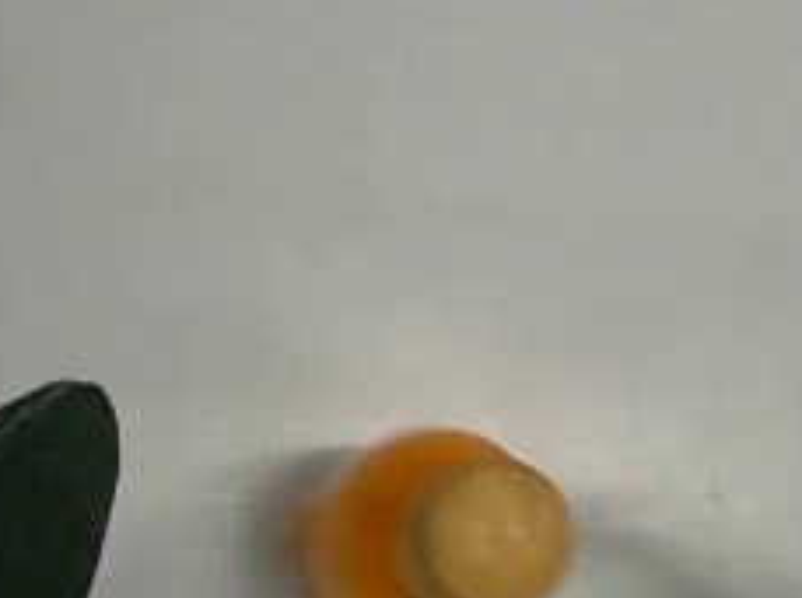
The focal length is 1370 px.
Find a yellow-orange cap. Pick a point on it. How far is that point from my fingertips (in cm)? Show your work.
Where the fingertips would meet: at (519, 411), depth ≈ 14.9 cm
Yellow-orange cap: at (488, 529), depth ≈ 32.8 cm
Ahead = object depth - fingertip depth = 32.8 - 14.9 = 17.9 cm
Right of the fingertips ≈ -1.4 cm
Down from the fingertips ≈ 4.8 cm
Total distance = √(ahead² + right² + down²) = √(17.9² + (-1.4)² + 4.8²) = 18.6 cm
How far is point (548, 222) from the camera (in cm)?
48.0
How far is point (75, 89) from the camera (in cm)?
42.9
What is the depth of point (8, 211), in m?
0.41
